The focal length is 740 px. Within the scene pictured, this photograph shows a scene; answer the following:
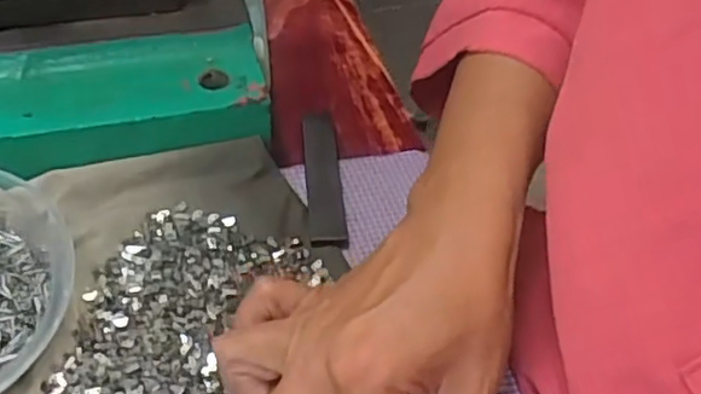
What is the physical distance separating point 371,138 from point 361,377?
20.9 cm

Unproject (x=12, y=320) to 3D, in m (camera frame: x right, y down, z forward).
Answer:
(-0.141, 0.052, 0.301)

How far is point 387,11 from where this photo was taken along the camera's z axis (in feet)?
3.873

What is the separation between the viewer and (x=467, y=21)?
36.3 cm

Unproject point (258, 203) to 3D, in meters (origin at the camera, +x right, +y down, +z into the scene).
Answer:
(-0.047, 0.004, 0.374)

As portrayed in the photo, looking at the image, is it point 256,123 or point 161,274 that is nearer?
point 161,274

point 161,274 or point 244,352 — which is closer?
point 244,352

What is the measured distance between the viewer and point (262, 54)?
18.30 inches

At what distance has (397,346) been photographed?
0.834 ft

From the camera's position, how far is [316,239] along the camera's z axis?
366mm

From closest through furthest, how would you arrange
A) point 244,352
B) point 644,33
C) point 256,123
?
point 644,33
point 244,352
point 256,123

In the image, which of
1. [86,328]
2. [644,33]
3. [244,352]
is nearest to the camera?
[644,33]

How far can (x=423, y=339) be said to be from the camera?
0.256 meters

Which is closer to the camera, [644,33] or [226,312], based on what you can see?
[644,33]

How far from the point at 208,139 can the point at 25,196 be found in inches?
3.57

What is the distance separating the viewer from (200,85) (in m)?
0.371

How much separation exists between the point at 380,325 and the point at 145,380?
10.6cm

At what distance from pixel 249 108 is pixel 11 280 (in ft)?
0.449

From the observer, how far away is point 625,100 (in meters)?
0.242

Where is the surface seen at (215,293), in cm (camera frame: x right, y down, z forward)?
(-6.1, 4.3, 32.7)

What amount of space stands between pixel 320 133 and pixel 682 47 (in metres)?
0.230

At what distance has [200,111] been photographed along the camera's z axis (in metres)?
0.362

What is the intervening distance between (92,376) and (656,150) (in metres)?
0.230
